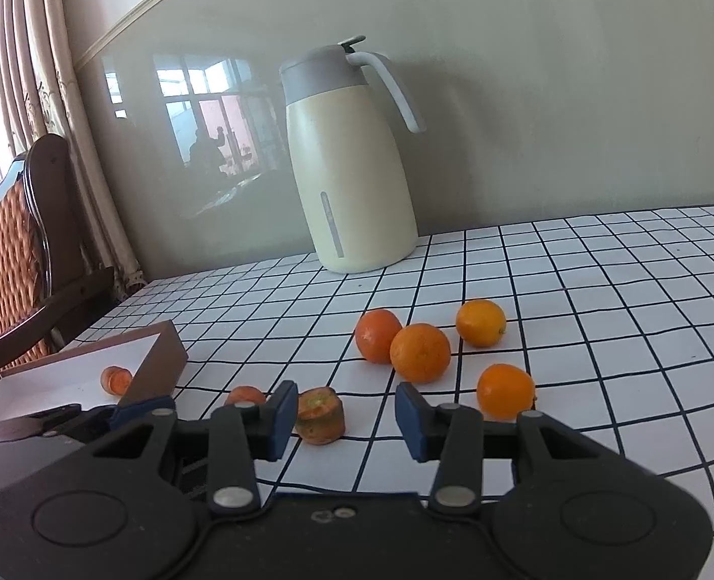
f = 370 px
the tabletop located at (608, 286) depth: 11.1 inches.
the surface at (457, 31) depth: 16.3 inches.
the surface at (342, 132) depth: 15.5 inches.
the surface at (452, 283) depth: 14.6 inches.
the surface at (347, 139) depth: 15.6 inches.
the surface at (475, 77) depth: 17.2 inches.
